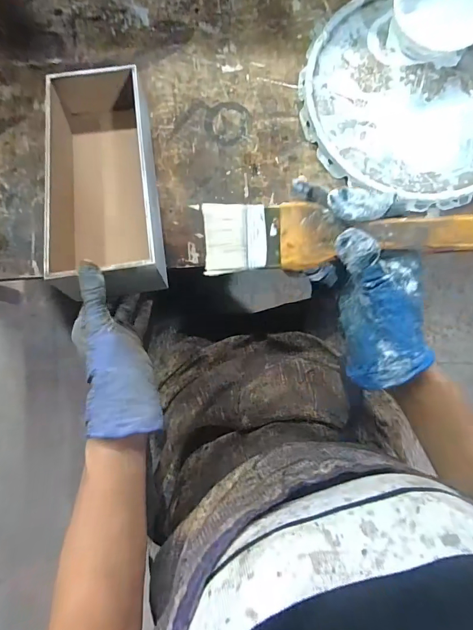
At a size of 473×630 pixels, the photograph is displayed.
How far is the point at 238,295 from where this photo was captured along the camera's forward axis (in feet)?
3.410

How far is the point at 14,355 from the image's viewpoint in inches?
41.86

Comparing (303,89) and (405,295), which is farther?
(303,89)

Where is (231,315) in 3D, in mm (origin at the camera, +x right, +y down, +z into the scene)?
(-8, 0, 642)

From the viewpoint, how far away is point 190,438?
16.48 inches

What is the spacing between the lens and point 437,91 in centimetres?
46.5

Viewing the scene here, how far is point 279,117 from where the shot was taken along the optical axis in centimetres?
47.0

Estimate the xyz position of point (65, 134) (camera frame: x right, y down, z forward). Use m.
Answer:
(-0.212, -0.224, 0.440)

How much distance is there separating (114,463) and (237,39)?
1.761ft

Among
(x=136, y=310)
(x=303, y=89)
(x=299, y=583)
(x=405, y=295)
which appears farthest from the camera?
(x=303, y=89)

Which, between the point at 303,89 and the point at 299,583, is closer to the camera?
the point at 299,583

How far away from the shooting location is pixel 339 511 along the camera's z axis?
20.9 centimetres

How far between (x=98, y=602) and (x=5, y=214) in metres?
0.434

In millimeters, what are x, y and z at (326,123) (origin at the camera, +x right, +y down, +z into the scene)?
(116, -247, 457)

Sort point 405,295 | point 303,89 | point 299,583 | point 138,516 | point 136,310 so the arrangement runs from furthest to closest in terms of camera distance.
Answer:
point 303,89, point 136,310, point 138,516, point 405,295, point 299,583

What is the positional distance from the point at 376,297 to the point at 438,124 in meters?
0.352

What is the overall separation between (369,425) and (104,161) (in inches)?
17.49

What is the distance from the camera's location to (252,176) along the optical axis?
18.31 inches

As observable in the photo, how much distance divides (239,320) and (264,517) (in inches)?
17.32

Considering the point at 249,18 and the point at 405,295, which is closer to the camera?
the point at 405,295

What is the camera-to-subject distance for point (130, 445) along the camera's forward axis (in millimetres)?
306

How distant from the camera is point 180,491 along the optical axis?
0.389 metres

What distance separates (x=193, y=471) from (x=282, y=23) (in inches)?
22.98
